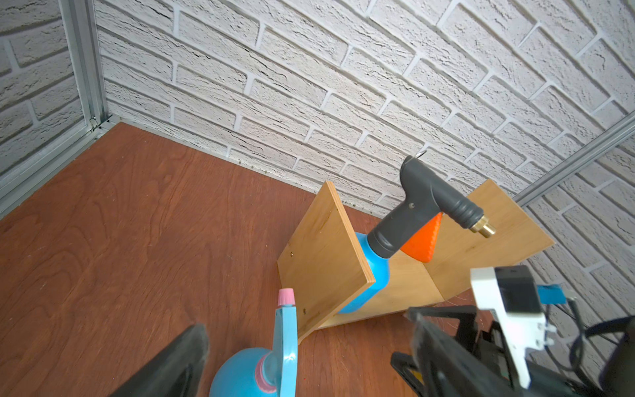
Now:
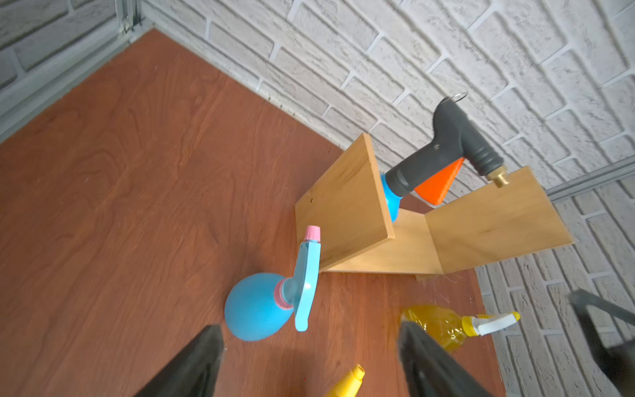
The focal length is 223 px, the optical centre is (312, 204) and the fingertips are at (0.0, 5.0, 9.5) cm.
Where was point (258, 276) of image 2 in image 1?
[240, 355]
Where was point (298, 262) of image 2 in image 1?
[275, 334]
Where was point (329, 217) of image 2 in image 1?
[310, 269]
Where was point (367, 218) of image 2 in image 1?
[345, 265]
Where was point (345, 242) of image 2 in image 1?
[330, 293]
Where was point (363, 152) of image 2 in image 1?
[329, 199]
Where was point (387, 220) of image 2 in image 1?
[364, 264]
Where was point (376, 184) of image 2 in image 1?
[347, 229]
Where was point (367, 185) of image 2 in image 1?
[338, 230]
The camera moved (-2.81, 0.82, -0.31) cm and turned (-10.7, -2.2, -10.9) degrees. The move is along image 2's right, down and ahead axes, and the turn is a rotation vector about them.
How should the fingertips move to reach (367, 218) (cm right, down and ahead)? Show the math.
Match in image 1: (345, 265)
Lens distortion: small
Corrected for the turn = (345, 265) rotated by (10.7, 2.2, 10.9) degrees = (345, 228)
Parallax in x = 345 - 367 = -22 px
Pixels from centre = 345 - 312 = 33 px
Depth = (focal length · move right - pixels from centre · move ahead) / parallax = (223 · (-2.81) - 33 · (-0.31)) / (-22) = (-626.63 - (-10.23)) / (-22) = -616.4 / (-22) = 28.0 cm
Right of the camera ≈ 6.9 cm
Down from the camera ≈ 1.6 cm
From the fingertips = (right, down, depth) - fingertips = (6.9, 1.6, 28.0) - (0.0, 5.0, 9.5) = (6.9, -3.4, 18.5) cm
Between the fingers? no
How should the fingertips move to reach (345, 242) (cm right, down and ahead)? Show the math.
Match in image 1: (330, 293)
Lens distortion: small
Corrected for the turn = (330, 293) rotated by (10.7, 2.2, 10.9) degrees = (325, 250)
Parallax in x = 325 - 345 = -20 px
Pixels from centre = 325 - 312 = 13 px
Depth = (focal length · move right - pixels from centre · move ahead) / parallax = (223 · (-2.81) - 13 · (-0.31)) / (-20) = (-626.63 - (-4.03)) / (-20) = -622.6 / (-20) = 31.1 cm
Right of the camera ≈ 4.6 cm
Down from the camera ≈ 4.9 cm
From the fingertips = (right, down, depth) - fingertips = (4.6, 4.9, 31.1) - (0.0, 5.0, 9.5) = (4.6, -0.1, 21.6) cm
Between the fingers? no
